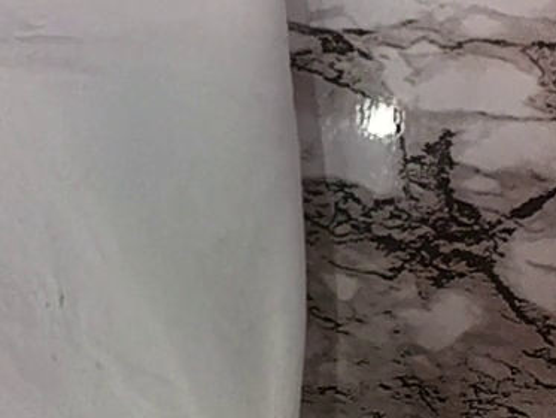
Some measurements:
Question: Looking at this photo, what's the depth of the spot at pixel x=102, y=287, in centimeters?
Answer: 11.9 centimeters

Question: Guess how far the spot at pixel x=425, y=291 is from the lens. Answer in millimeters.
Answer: 101 millimeters

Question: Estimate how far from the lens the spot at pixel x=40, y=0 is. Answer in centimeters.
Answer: 12.1 centimeters

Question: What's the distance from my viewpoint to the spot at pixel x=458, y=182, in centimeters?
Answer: 9.9 centimeters

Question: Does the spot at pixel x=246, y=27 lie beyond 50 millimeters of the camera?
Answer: yes

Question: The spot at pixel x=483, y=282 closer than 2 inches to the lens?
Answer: no

